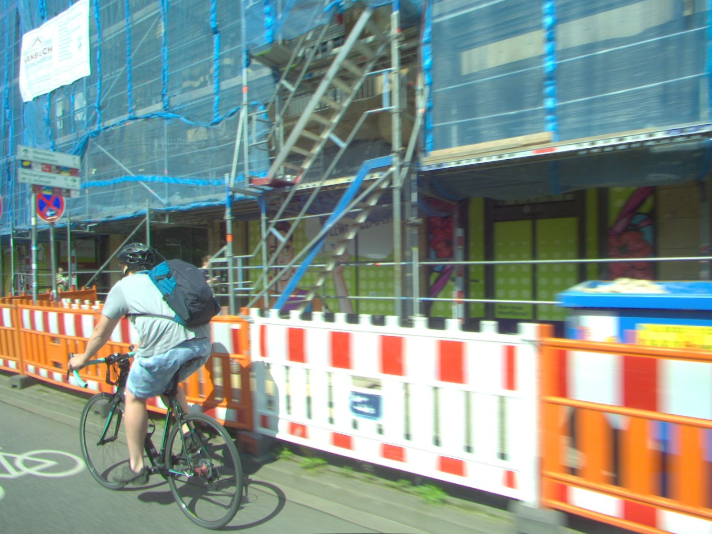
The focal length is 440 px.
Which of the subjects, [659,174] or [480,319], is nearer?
[659,174]

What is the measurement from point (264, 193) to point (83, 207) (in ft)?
20.5

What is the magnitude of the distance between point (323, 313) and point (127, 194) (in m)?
4.96

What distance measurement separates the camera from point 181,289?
2591 mm

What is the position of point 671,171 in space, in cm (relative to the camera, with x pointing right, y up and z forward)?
(330, 96, 453)

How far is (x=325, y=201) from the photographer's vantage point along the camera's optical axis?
6939 mm

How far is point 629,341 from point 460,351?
4800mm

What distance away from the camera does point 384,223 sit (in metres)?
8.66

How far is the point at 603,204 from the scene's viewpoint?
261 inches

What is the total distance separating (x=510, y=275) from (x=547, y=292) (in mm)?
700

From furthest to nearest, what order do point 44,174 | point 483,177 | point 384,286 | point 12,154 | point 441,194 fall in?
1. point 12,154
2. point 384,286
3. point 44,174
4. point 441,194
5. point 483,177

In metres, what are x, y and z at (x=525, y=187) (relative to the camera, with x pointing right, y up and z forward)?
(2.13, 0.96, 5.48)

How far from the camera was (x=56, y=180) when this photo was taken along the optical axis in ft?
22.7

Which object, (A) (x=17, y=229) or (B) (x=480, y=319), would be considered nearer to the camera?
(B) (x=480, y=319)

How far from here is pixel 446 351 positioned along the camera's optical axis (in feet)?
24.1

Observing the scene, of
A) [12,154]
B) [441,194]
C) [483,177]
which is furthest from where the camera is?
[12,154]

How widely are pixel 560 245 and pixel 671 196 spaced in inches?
71.2

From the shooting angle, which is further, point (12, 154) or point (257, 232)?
point (12, 154)

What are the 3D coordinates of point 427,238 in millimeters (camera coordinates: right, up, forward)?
(1333, 514, 8122)

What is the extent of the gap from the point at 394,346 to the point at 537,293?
2685 mm

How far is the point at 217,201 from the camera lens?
26.6 feet

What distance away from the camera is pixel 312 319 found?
9.64 meters

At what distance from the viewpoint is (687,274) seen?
5.94m
